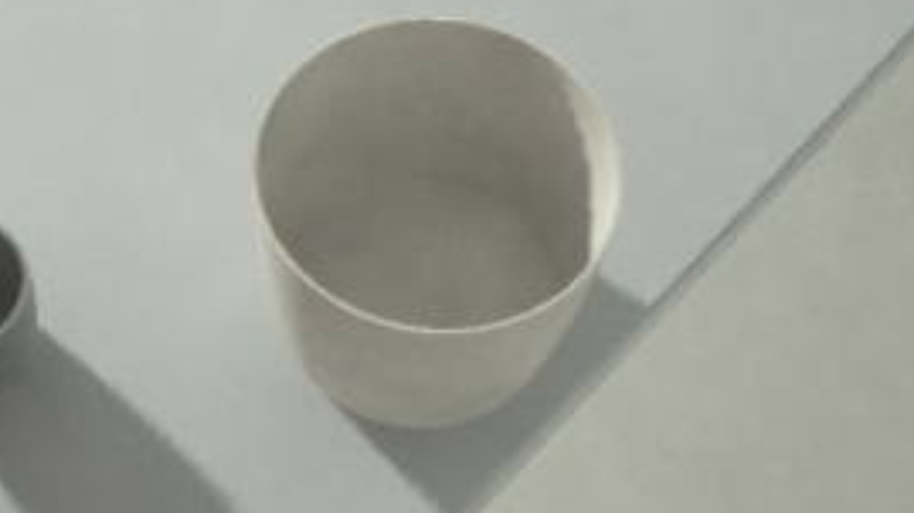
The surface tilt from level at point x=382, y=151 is 83°.
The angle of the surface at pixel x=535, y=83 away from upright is 1°.
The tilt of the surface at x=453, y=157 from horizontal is 82°.
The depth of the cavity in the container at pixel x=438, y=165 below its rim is 8cm.
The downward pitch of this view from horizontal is 61°.
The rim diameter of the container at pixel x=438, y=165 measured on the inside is 10cm.
